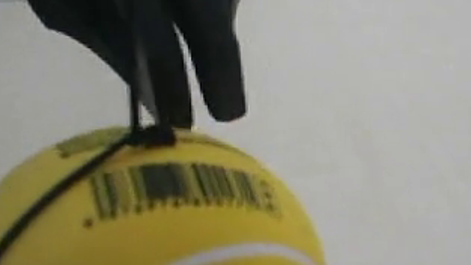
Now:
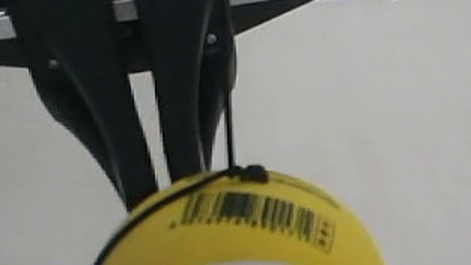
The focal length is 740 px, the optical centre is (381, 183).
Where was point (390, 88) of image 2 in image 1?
[389, 75]
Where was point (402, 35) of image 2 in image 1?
[401, 20]
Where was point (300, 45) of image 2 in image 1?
[295, 29]
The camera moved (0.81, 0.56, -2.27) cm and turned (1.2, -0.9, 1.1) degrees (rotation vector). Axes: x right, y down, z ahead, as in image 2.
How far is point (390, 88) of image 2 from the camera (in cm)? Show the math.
Match in image 1: (389, 75)
Lens distortion: small
Without the rotation = (389, 75) rotated by (-1.2, 0.9, -1.1) degrees = (399, 91)
Parallax in x = 399 - 390 = 9 px, too small to triangulate
Estimated depth: about 69.0 cm
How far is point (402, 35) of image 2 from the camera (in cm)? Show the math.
Match in image 1: (401, 20)
Lens distortion: small
Without the rotation = (401, 20) rotated by (-1.2, 0.9, -1.1) degrees = (410, 36)
Parallax in x = 410 - 402 = 8 px, too small to triangulate
Estimated depth: about 81.0 cm
